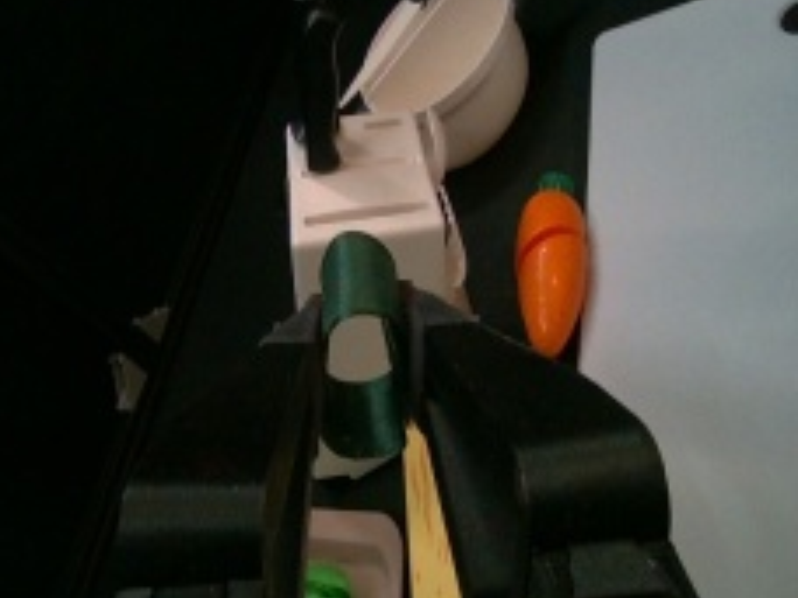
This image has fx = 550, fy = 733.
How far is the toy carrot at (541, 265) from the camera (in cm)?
27.5
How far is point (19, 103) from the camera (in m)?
0.444
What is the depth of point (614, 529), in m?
0.071
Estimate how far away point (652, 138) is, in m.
0.320
